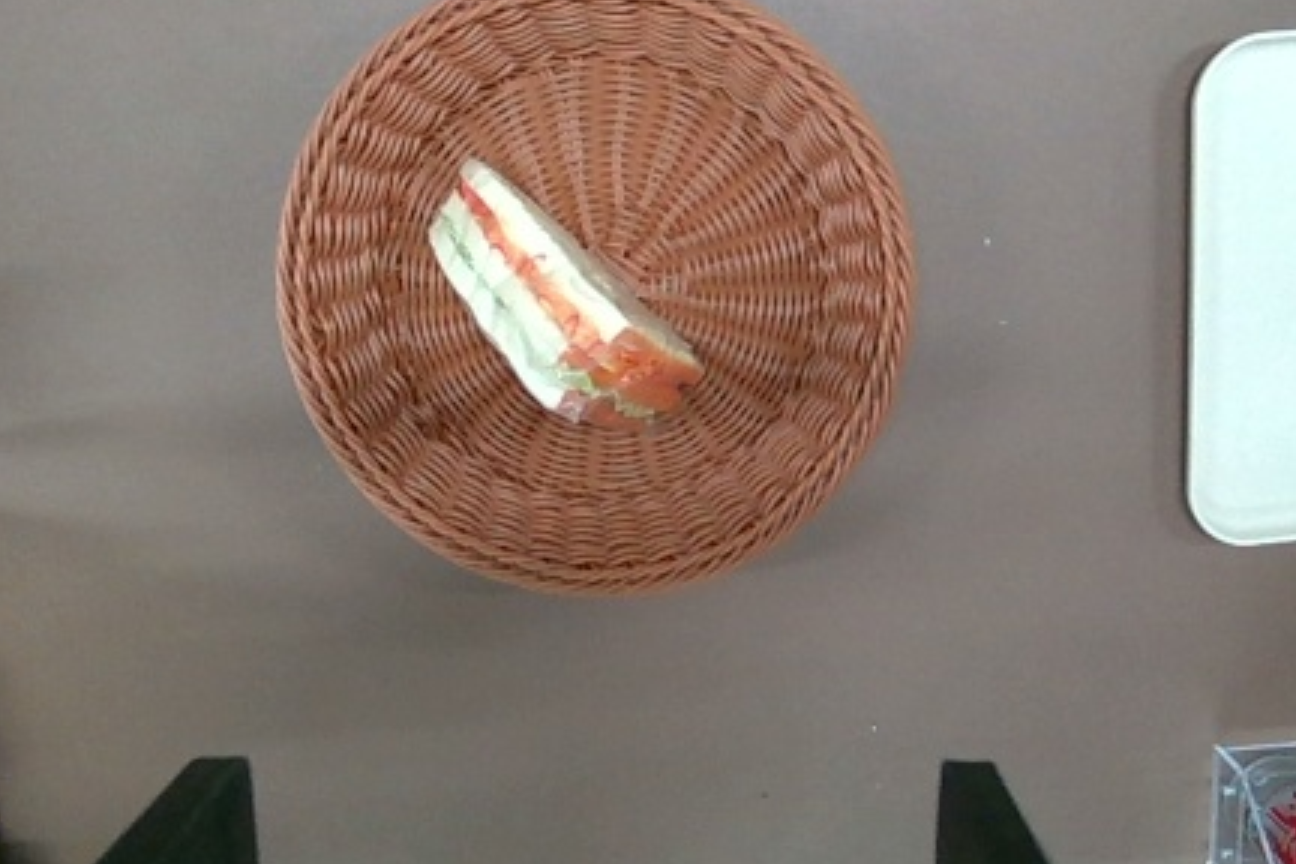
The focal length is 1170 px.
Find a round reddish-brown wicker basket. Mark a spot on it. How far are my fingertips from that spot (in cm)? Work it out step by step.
Where the fingertips would meet: pixel (605, 778), depth ≈ 16.3 cm
Round reddish-brown wicker basket: pixel (679, 133), depth ≈ 56.5 cm
Ahead = object depth - fingertip depth = 56.5 - 16.3 = 40.2 cm
Right of the fingertips ≈ 0.6 cm
Down from the fingertips ≈ -18.5 cm
Straight-line distance = √(ahead² + right² + down²) = √(40.2² + 0.6² + (-18.5)²) = 44.3 cm
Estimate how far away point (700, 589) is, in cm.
63.2
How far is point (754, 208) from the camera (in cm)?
57.2
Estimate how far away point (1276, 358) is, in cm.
61.0
